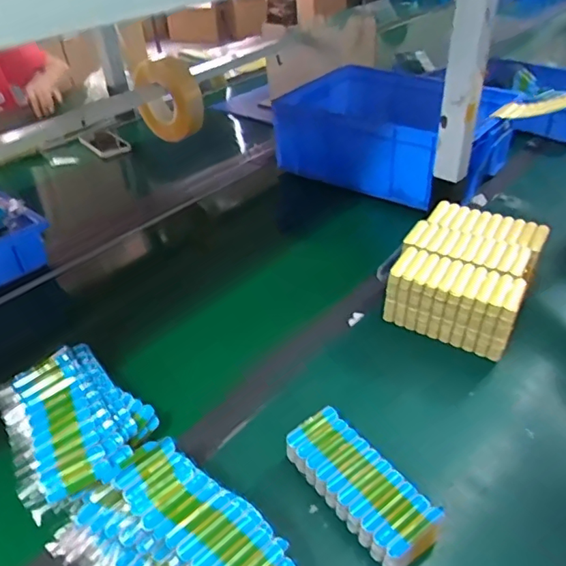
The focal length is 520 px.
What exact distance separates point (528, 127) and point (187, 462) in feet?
3.669

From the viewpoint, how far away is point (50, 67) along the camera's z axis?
1660 millimetres

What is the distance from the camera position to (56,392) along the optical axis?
55.6cm

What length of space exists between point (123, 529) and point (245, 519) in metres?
0.098

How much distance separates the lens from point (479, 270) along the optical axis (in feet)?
2.197

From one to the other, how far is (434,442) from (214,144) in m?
1.237

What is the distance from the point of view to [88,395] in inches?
21.54

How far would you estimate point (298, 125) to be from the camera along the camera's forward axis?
40.59 inches

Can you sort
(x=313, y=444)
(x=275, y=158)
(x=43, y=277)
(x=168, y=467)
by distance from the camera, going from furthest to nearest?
(x=275, y=158), (x=43, y=277), (x=313, y=444), (x=168, y=467)

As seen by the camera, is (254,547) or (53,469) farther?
(53,469)

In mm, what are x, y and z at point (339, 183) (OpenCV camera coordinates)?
(112, -197, 1032)

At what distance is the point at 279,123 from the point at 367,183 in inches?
8.84

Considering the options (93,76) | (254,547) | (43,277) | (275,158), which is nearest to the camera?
(254,547)

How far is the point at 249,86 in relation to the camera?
1.536 metres

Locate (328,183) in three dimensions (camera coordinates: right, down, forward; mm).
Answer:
(91, -200, 1044)

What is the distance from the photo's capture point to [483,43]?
69.6 centimetres

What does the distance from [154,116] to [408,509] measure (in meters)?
0.869

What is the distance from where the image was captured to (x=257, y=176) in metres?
1.102

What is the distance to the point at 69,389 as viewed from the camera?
55.4 cm

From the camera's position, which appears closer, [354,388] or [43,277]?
[354,388]

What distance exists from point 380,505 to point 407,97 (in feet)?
2.861

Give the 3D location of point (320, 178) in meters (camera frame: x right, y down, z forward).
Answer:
(0.075, -0.211, 1.047)

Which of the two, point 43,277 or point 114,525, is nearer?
point 114,525
